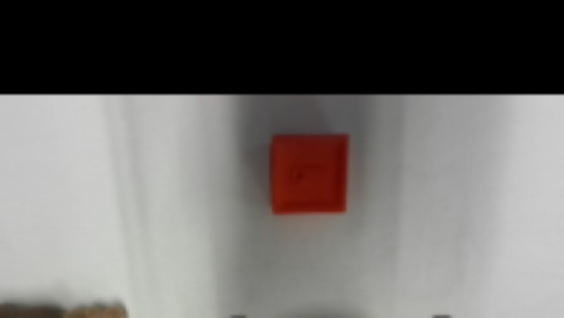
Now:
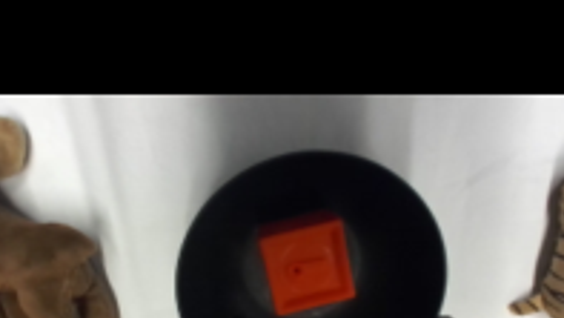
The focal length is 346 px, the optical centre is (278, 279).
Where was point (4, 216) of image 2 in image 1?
out of view
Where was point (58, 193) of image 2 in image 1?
out of view
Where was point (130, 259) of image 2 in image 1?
out of view
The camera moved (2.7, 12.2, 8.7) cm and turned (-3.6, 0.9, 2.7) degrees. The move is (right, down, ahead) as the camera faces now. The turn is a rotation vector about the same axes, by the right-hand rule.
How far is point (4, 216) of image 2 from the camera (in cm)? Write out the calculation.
Same point in image 1: out of view, so can't triangulate
Depth ~ 23.1 cm
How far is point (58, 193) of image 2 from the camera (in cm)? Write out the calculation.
Same point in image 1: out of view, so can't triangulate
Depth ~ 25.9 cm
